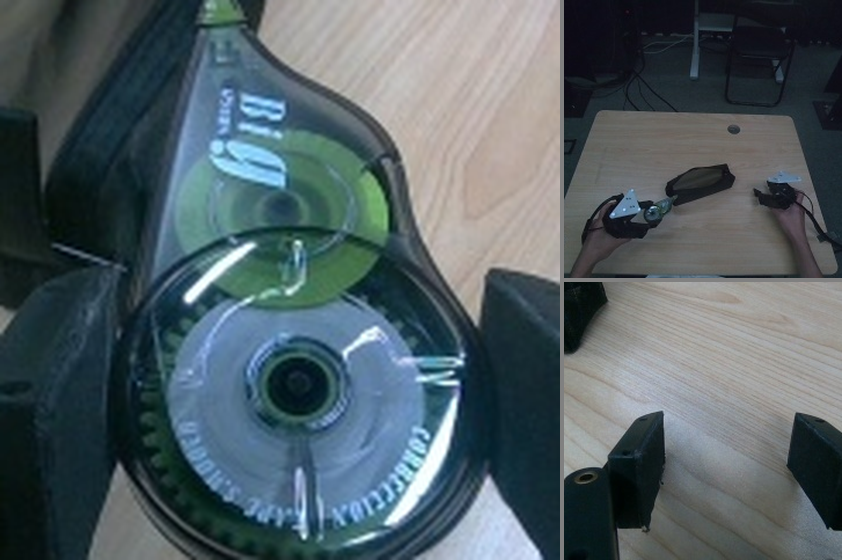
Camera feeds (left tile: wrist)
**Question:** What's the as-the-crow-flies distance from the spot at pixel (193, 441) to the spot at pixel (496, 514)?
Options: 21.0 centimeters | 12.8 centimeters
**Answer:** 12.8 centimeters

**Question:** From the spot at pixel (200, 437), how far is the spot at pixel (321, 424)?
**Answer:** 1.5 centimeters

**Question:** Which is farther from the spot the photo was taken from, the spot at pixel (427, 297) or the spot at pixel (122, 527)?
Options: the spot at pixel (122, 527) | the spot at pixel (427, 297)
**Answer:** the spot at pixel (122, 527)

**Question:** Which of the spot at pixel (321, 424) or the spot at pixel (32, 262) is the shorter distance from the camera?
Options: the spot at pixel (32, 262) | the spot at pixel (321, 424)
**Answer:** the spot at pixel (321, 424)

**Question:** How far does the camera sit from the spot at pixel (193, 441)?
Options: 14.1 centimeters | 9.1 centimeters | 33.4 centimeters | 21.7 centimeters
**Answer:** 9.1 centimeters

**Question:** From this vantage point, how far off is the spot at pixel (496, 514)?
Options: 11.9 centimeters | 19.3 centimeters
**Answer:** 19.3 centimeters

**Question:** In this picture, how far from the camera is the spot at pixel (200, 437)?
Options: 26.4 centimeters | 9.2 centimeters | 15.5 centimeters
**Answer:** 9.2 centimeters

